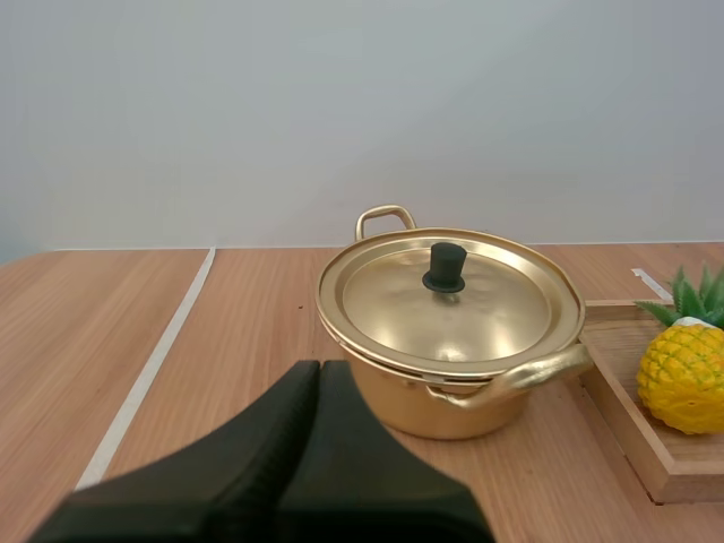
closest to cam between point column 423, row 34 and point column 460, row 375?
A: point column 423, row 34 B: point column 460, row 375
Answer: B
Is it more than 1 m from the camera to point column 105, row 279?
A: No B: Yes
Answer: A
How far is point column 468, row 152 from me, looking through this camera?
A: 0.989 m B: 0.451 m
Answer: B
Give the depth of point column 356, row 188 relative to the camera.
A: 0.265 m B: 0.824 m C: 0.467 m
Answer: C
